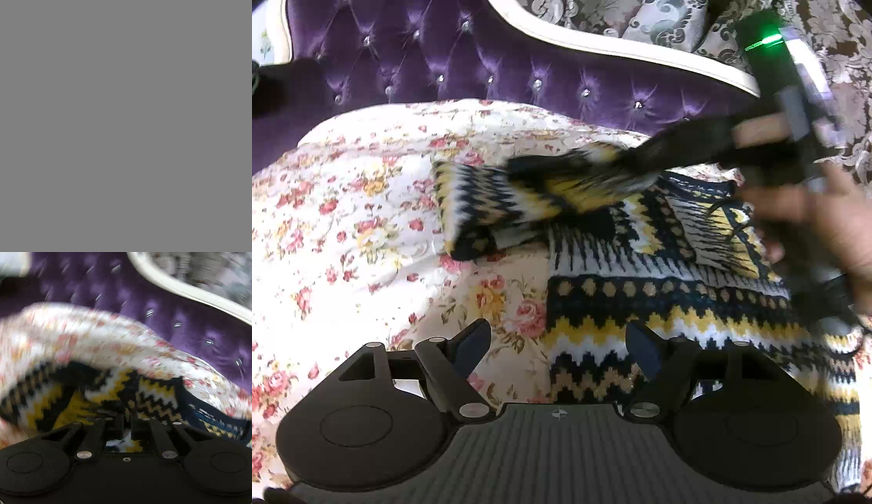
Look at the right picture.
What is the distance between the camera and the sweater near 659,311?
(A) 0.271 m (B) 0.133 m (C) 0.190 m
C
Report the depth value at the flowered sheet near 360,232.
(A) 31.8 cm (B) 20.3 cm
B
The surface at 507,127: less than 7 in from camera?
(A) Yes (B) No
B
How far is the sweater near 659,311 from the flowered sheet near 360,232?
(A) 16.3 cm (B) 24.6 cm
B
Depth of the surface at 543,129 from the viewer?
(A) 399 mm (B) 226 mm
A
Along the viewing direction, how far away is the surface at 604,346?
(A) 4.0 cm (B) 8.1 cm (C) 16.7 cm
C
